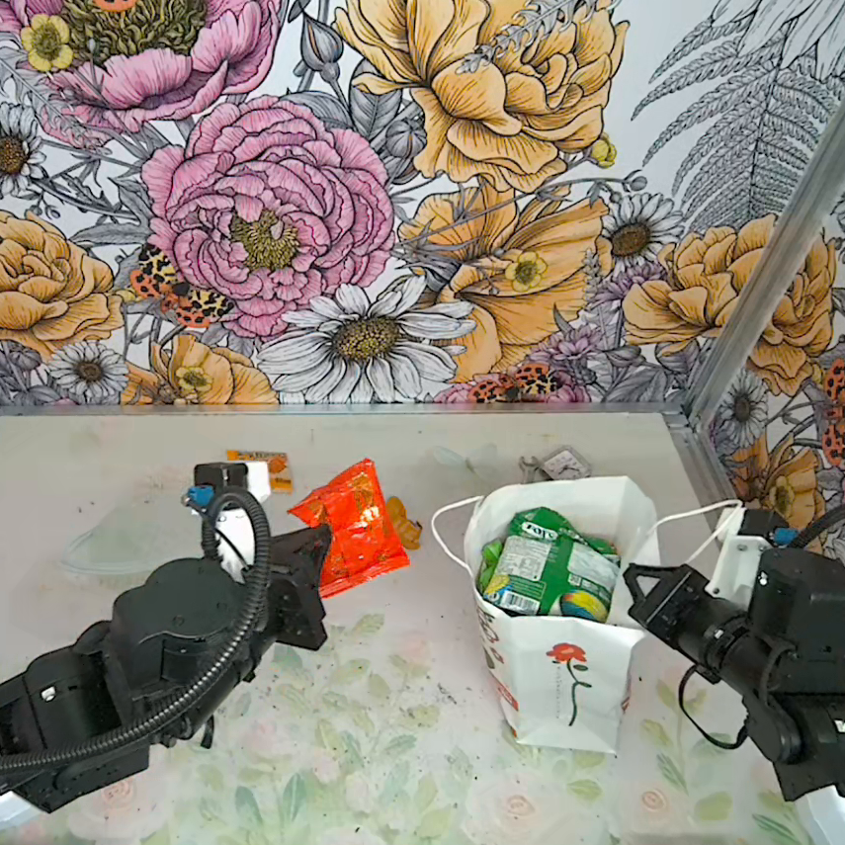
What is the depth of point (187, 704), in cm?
37.8
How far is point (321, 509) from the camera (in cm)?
61.1
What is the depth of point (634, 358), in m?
1.214
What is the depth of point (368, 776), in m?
0.862
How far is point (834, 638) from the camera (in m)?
0.532
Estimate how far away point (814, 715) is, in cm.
50.5
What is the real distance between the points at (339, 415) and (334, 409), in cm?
1.7
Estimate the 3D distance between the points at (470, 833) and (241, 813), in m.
0.253
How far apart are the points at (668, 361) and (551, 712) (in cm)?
66.0
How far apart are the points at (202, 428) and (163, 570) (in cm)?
79.0
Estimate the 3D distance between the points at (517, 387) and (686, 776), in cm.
63.5
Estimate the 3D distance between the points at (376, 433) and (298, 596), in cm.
72.4
